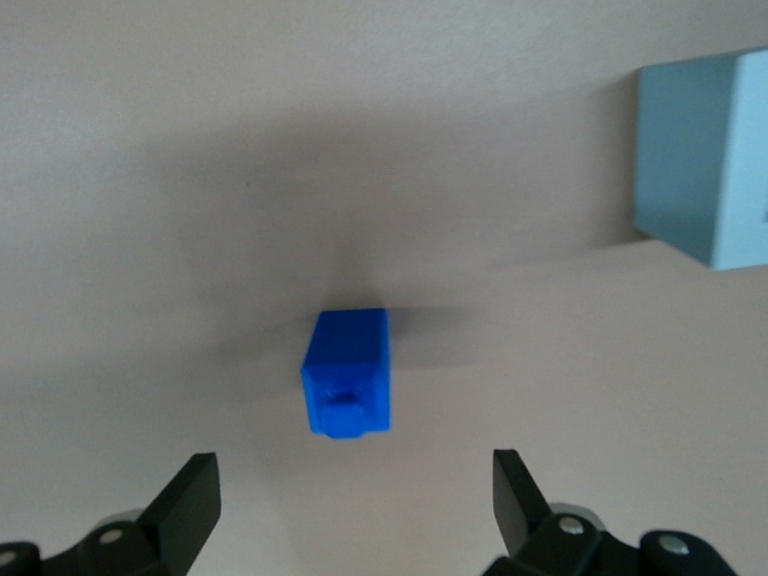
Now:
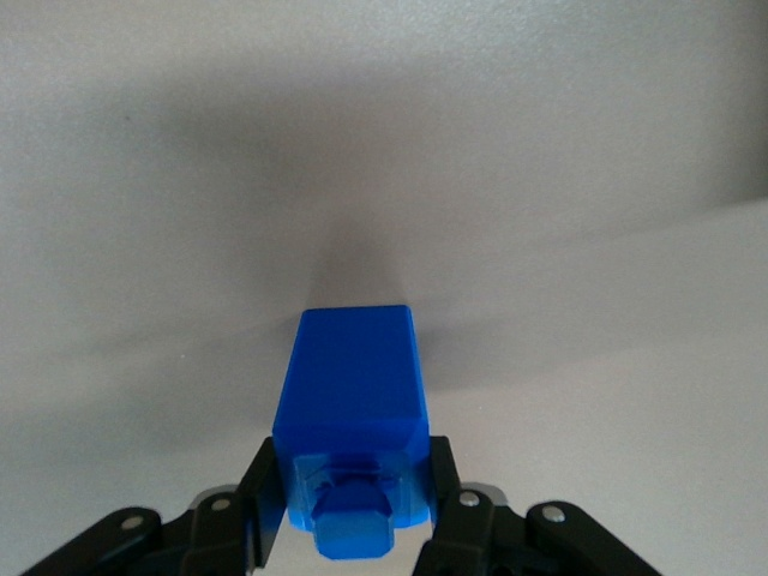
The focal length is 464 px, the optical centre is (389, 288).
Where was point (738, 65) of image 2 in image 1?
[602, 164]
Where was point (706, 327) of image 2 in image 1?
[602, 322]
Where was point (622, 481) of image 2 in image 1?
[555, 434]
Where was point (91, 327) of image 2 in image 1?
[209, 305]
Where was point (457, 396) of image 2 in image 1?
[438, 363]
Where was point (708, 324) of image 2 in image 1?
[604, 321]
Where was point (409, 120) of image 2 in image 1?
[410, 189]
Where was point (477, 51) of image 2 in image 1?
[449, 152]
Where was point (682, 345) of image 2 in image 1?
[587, 334]
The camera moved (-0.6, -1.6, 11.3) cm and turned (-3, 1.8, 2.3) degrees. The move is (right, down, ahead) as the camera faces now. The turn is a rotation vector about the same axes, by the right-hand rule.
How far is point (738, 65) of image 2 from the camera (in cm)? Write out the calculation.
Same point in image 1: (602, 164)
Lens distortion: small
Without the rotation = (602, 164) rotated by (3, -1.8, -2.3) degrees = (582, 131)
Disparity in x = 582 - 738 = -156 px
Pixels from centre = 582 - 389 = 193 px
Depth = (focal length × move right - pixels from centre × move ahead) / disparity = (464 × (-0.6) - 193 × 11.3) / (-156) = (-278.4 - 2180.9) / (-156) = -2459.3 / (-156) = 15.8 cm
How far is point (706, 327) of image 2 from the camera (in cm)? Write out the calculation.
Same point in image 1: (602, 322)
Lens distortion: small
Without the rotation = (602, 322) rotated by (3, -1.8, -2.3) degrees = (585, 289)
Disparity in x = 585 - 706 = -121 px
Pixels from centre = 585 - 389 = 196 px
Depth = (focal length × move right - pixels from centre × move ahead) / disparity = (464 × (-0.6) - 196 × 11.3) / (-121) = (-278.4 - 2214.8) / (-121) = -2493.2 / (-121) = 20.6 cm
